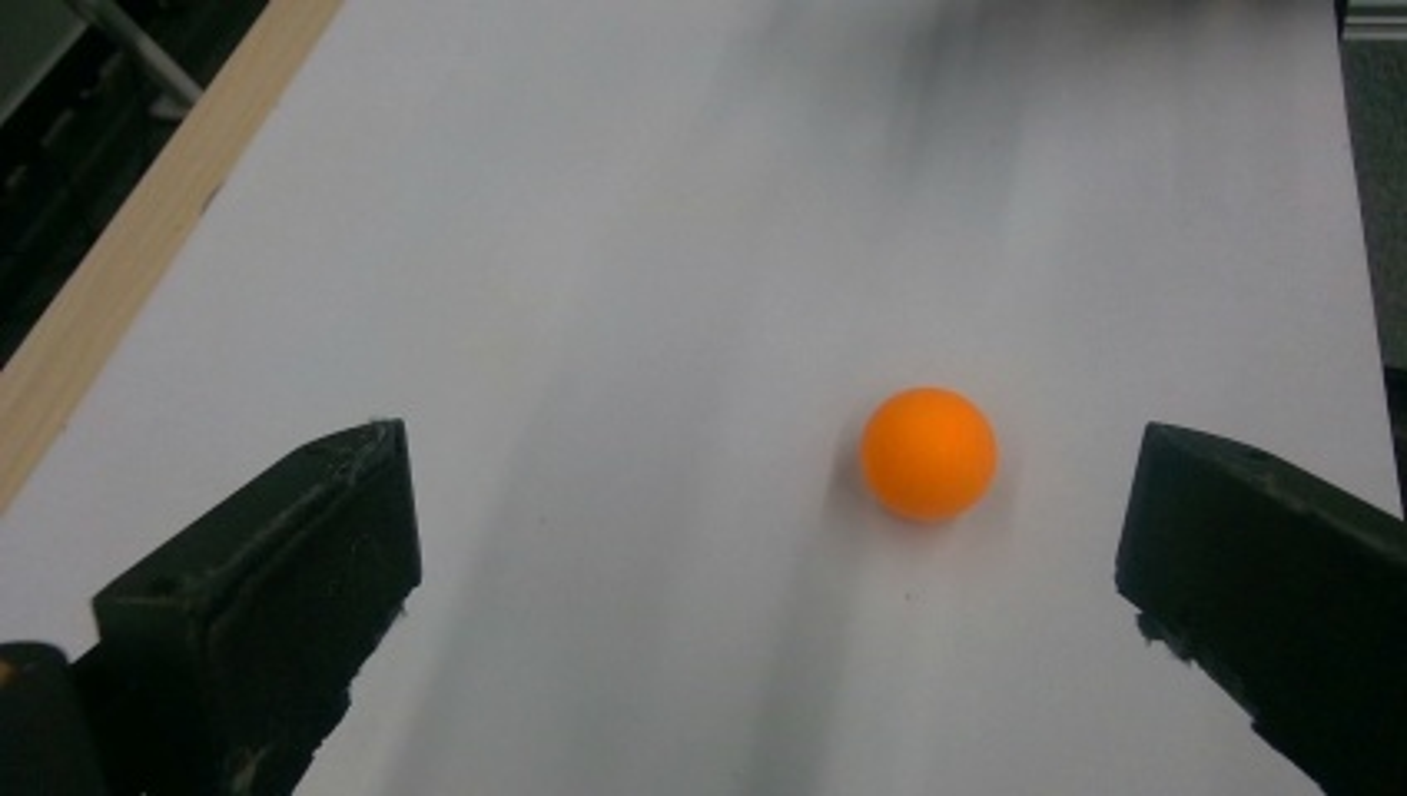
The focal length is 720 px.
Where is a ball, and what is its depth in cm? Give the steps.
Position in the image: (927, 452)
Edges: (878, 503), (977, 404)
Apparent span = sqrt((977 - 878)^2 + (503 - 404)^2) = 140 px
Real span: about 4.1 cm
Distance = focal length * real span / apparent span = 720 * 4.1 / 140 = 21.1 cm
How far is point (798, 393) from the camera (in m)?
0.265
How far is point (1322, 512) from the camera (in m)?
0.066
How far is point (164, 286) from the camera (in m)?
0.359
